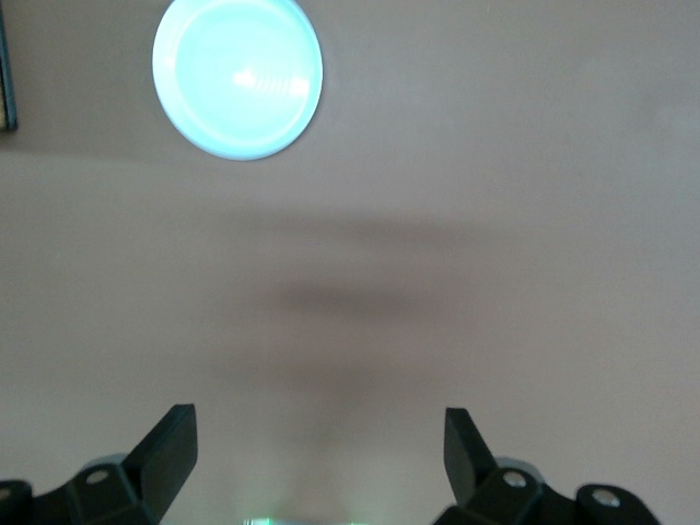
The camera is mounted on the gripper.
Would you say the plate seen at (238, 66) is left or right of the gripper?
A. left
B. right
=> A
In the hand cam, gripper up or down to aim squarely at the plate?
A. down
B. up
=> B
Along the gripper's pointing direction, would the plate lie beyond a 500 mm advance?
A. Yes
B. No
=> B
